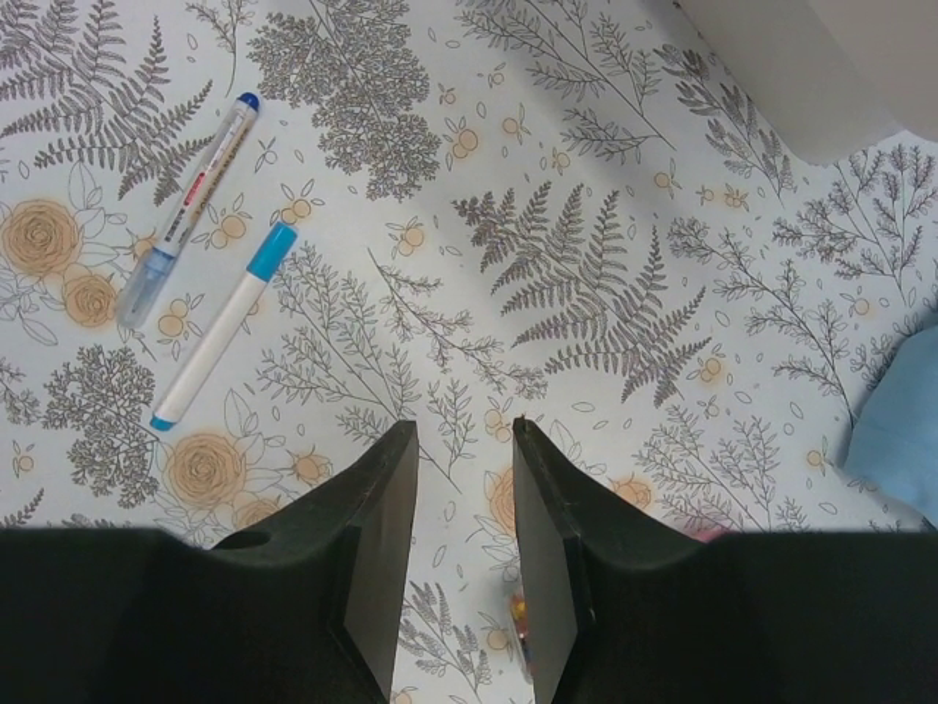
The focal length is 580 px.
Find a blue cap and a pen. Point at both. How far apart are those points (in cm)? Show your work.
Blue cap: at (282, 238), depth ≈ 29.6 cm
Pen: at (138, 297), depth ≈ 28.9 cm
Gap across the image ≈ 7.7 cm
Depth gap = 29.6 - 28.9 = 0.7 cm
Distance = sqrt(gap across the image^2 + depth gap^2) = sqrt(7.7^2 + 0.7^2) = 7.7 cm
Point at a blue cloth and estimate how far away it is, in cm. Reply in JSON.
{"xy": [894, 443], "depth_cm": 29.4}
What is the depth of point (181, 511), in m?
0.299
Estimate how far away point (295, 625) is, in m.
0.053
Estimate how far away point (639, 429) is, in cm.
31.4
